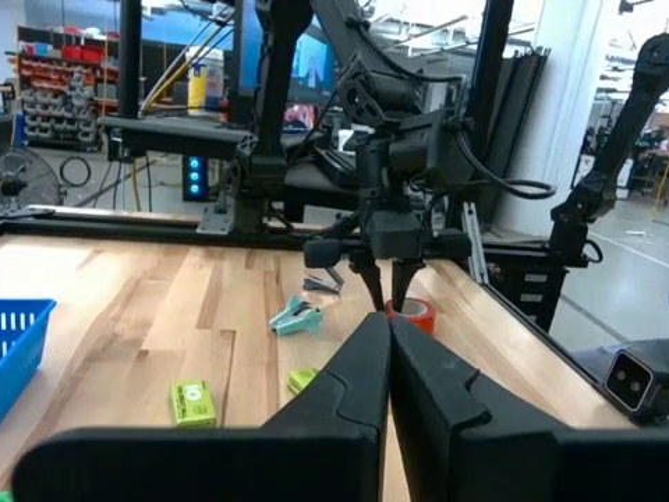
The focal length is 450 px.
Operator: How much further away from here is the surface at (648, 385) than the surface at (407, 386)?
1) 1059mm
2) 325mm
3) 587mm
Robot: 2
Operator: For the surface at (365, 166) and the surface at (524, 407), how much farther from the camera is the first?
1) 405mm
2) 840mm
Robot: 1
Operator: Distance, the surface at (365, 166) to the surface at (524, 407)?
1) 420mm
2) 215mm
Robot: 1
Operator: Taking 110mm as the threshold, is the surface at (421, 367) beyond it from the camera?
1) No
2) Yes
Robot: 1
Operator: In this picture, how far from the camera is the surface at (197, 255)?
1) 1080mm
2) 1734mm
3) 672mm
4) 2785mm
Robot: 3
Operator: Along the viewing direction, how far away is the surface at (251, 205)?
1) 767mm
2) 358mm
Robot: 1
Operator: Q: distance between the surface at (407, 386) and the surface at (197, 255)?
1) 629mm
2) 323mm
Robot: 1
